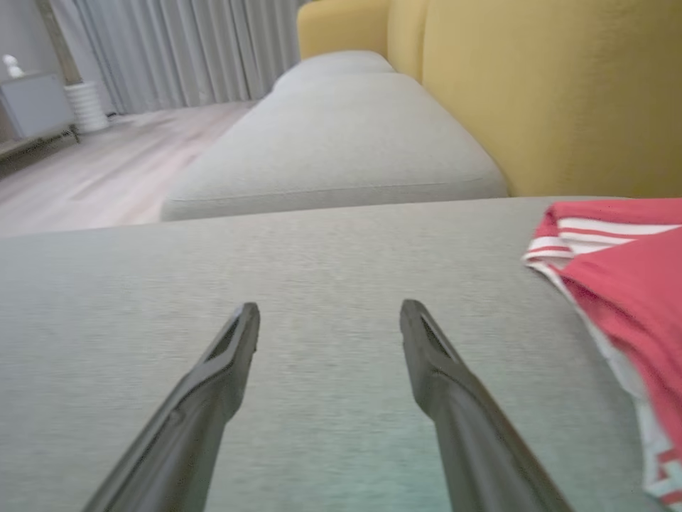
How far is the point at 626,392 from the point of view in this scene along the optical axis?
15.9 cm

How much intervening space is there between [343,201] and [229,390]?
1.468ft

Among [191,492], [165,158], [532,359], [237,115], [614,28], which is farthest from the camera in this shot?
[237,115]

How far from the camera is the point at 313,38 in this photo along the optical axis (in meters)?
2.429

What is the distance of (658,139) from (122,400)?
57.8 centimetres

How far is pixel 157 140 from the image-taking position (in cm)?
235.6

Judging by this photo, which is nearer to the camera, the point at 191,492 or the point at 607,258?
the point at 191,492

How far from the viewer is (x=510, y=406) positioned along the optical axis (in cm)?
15.6

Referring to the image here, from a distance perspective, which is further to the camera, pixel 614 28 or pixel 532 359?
pixel 614 28

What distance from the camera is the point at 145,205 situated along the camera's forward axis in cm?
141.1

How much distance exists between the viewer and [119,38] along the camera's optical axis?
10.274 ft

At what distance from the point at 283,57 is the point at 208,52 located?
680mm

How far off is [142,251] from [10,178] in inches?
98.12

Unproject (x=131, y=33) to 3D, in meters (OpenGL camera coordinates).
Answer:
(-1.860, 1.983, -3.109)

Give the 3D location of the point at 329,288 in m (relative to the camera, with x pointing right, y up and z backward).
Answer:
(-0.007, -0.022, -0.233)

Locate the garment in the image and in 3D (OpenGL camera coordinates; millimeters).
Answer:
[680,312], at (132, -22, -136)

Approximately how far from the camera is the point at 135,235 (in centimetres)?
33.6

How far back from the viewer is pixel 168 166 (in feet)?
5.998
